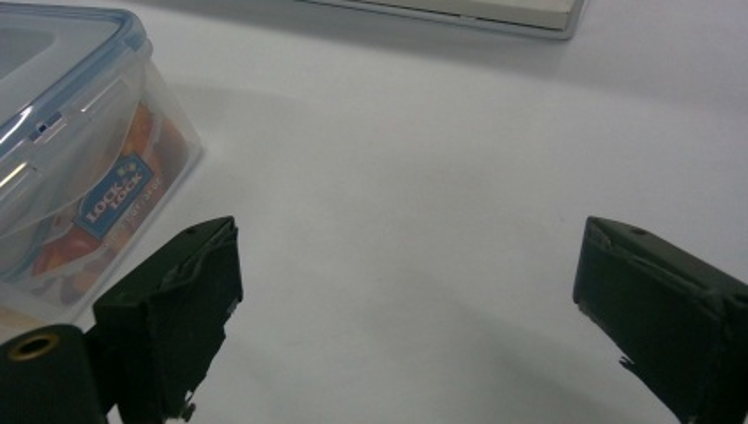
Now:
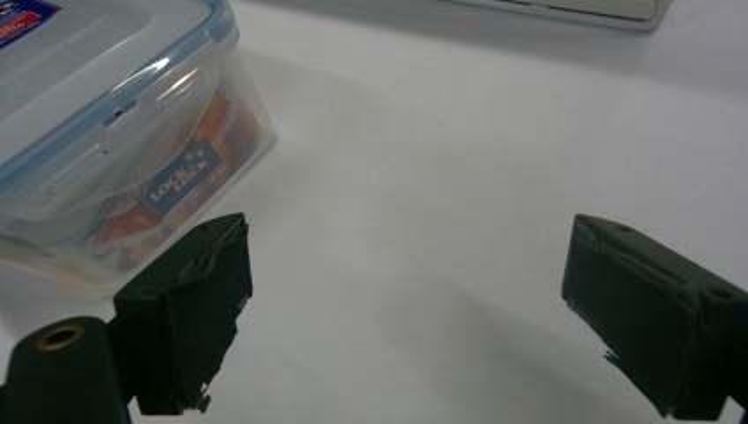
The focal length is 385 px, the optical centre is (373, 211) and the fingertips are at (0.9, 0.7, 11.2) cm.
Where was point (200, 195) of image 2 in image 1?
[138, 212]
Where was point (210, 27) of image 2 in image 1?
[123, 38]
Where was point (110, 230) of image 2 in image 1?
[48, 258]
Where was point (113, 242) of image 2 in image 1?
[53, 272]
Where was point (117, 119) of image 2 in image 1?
[42, 133]
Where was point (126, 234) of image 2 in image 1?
[66, 260]
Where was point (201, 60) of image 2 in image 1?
[122, 70]
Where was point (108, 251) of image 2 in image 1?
[48, 283]
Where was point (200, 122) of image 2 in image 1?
[128, 135]
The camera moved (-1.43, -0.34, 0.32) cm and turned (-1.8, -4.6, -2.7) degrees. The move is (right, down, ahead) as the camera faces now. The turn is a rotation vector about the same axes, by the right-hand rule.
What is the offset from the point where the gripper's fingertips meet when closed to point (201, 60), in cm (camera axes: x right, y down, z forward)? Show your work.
Match in image 1: (122, 70)
Lens distortion: small
Corrected for the turn = (122, 70) rotated by (1.8, 4.6, 2.7) degrees = (168, 52)
Shift in x = 168 - 201 = -33 px
Pixels from centre = 168 - 373 = -205 px
Depth = (focal length · move right - pixels from centre · move ahead) / shift = (385 · (-1.43) - (-205) · 0.32) / (-33) = (-550.55 - (-65.6)) / (-33) = -484.95 / (-33) = 14.7 cm
Right of the camera = (x - centre x) · depth / focal length = (201 - 373) · 14.7 / 385 = -6.6 cm
Down from the camera = (y - centre y) · depth / focal length = (60 - 211) · 14.7 / 385 = -5.8 cm
From the fingertips = (right, down, depth) - fingertips = (-6.6, -5.8, 14.7) - (0.9, 0.7, 11.2) = (-7.5, -6.5, 3.5) cm
Between the fingers? no
